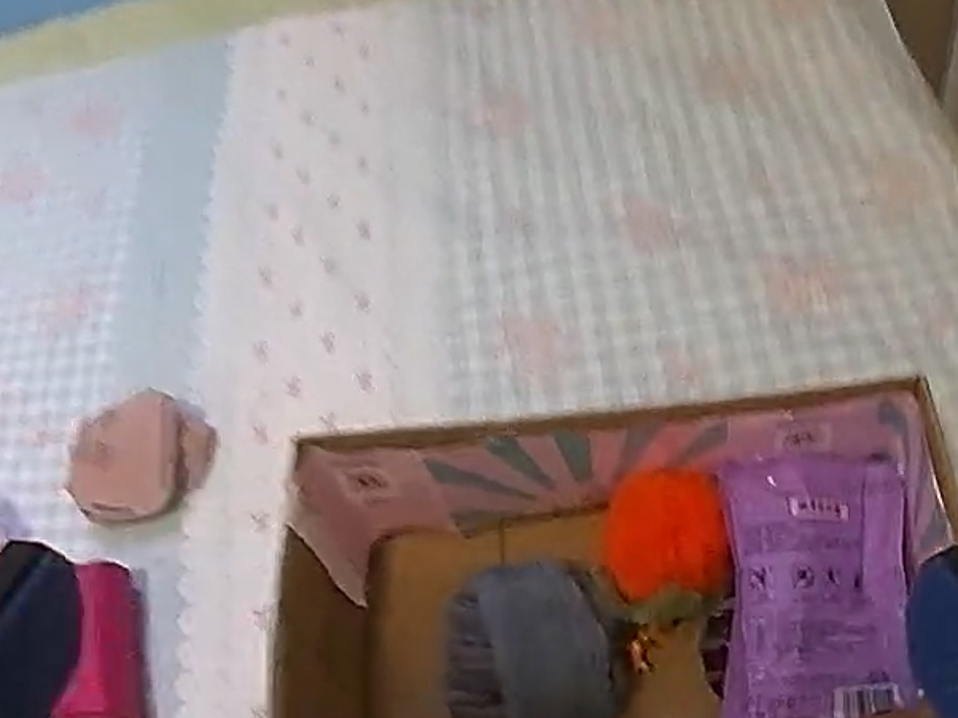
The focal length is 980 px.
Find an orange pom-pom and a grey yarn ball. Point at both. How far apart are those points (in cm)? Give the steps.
Orange pom-pom: at (665, 532), depth ~ 43.7 cm
Grey yarn ball: at (532, 653), depth ~ 40.8 cm
Difference across the image ~ 7.9 cm
Depth difference = 43.7 - 40.8 = 2.9 cm
Straight-line distance = sqrt(difference across the image**2 + depth difference**2) = sqrt(7.9**2 + 2.9**2) = 8.4 cm
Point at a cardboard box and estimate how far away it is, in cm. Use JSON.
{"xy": [312, 671], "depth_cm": 41.5}
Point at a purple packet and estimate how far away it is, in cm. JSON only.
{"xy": [809, 593], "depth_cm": 41.7}
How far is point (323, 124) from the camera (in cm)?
72.0
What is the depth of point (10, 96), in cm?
82.4
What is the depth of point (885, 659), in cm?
40.5
